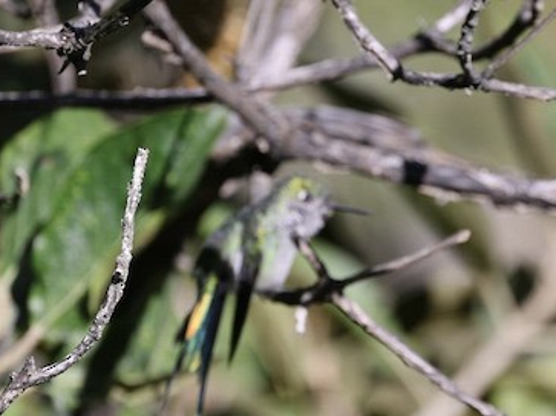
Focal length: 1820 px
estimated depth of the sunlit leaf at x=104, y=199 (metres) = 0.67
